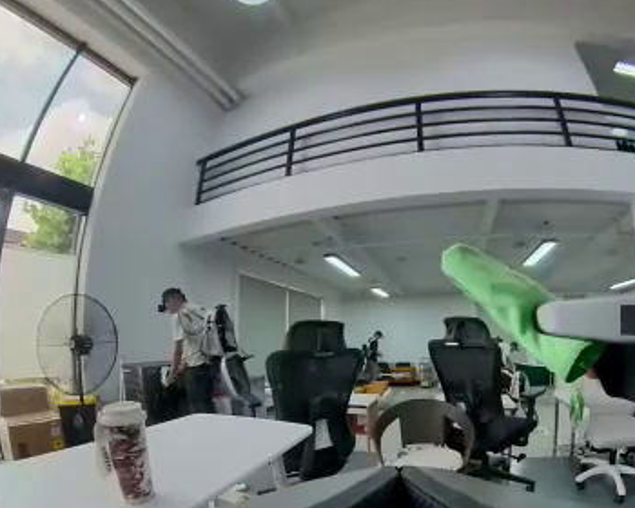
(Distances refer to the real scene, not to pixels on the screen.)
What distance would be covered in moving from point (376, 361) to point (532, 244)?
378.8 centimetres

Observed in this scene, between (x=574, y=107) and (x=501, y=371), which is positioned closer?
(x=501, y=371)

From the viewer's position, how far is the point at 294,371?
125.0cm

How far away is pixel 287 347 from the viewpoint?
1316 mm

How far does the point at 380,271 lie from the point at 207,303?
3102 millimetres

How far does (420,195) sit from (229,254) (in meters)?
3.405

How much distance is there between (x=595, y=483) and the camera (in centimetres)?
74.9

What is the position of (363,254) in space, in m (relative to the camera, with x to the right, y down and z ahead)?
(0.791, 0.002, 4.810)

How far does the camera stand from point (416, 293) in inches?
210.85

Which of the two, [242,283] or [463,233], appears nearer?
[463,233]

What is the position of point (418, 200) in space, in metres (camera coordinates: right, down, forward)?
(0.931, -0.545, 2.565)

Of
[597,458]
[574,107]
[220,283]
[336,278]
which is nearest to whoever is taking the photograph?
[597,458]

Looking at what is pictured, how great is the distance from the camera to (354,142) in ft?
10.622

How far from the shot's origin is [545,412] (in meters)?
2.350

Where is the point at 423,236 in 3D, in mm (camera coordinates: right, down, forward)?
(1544, -306, 3939)

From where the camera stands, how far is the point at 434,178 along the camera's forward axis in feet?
7.979

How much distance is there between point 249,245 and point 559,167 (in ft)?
14.704

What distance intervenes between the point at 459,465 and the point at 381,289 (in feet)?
15.170

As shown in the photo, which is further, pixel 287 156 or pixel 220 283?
pixel 220 283

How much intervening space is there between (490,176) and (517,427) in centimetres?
210.0

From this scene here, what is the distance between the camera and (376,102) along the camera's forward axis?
3.244m

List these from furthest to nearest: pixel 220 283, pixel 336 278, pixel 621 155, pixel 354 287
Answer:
1. pixel 336 278
2. pixel 354 287
3. pixel 220 283
4. pixel 621 155

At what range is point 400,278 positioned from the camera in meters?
5.374
